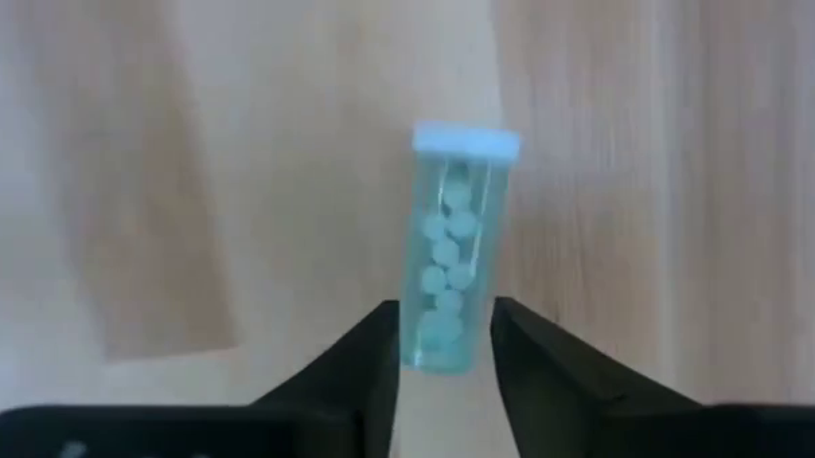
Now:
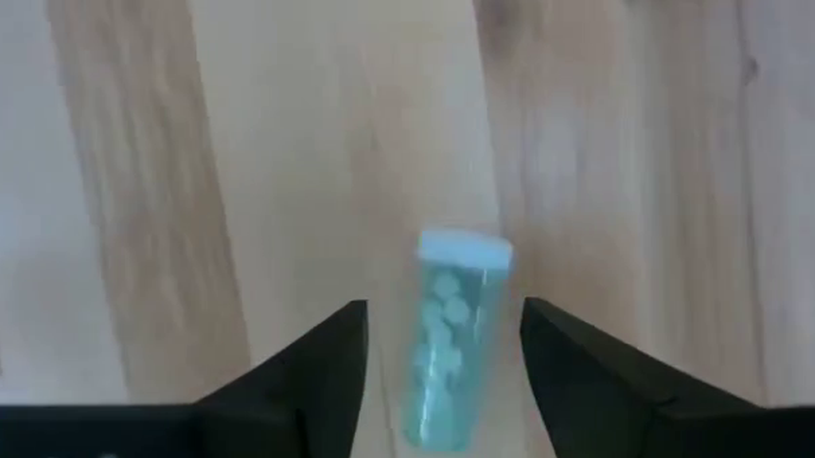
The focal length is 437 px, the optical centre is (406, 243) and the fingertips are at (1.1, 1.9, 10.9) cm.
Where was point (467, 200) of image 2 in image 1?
[464, 89]
